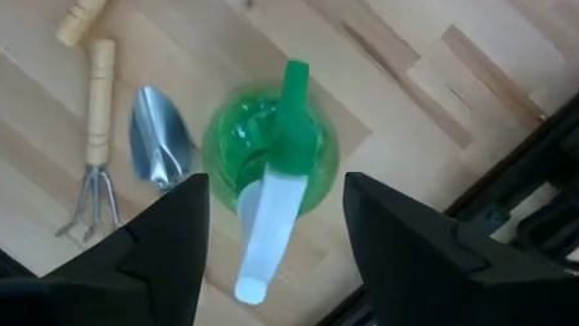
| the small rake side relative to gripper (left/right) | Left |
| the black frame rail side relative to gripper (left/right) | Right |
| the trowel side relative to gripper (left/right) | Left |
| fingertips to the black frame rail along approach axis | 15.1 centimetres |
